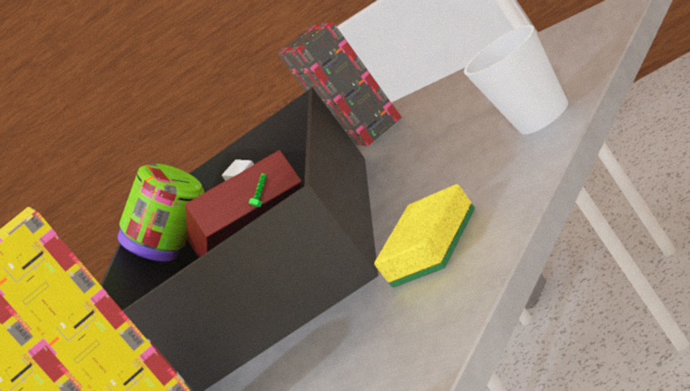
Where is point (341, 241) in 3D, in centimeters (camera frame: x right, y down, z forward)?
(-0.4, 4.6, 117.2)

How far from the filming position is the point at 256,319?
1.198 metres

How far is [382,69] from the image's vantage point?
8.519 feet

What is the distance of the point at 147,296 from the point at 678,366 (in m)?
1.416

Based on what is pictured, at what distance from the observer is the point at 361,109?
1593 mm

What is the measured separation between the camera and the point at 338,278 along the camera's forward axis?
1185 millimetres

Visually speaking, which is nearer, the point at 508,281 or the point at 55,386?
the point at 55,386

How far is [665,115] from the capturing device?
3317mm

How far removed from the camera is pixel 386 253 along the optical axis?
44.34 inches

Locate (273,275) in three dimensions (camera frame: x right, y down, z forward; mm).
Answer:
(-72, 81, 1183)

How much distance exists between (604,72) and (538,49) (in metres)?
0.092

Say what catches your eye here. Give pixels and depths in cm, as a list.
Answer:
- sponge (425, 236): 110.1 cm
- jar (158, 212): 142.9 cm

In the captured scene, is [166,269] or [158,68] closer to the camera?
[166,269]

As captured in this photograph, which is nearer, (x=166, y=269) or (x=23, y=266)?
(x=23, y=266)

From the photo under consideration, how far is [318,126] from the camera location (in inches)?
54.88

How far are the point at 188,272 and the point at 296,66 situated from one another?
0.508 metres

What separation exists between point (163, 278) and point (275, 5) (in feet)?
7.726

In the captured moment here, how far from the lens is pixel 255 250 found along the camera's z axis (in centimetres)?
117.3
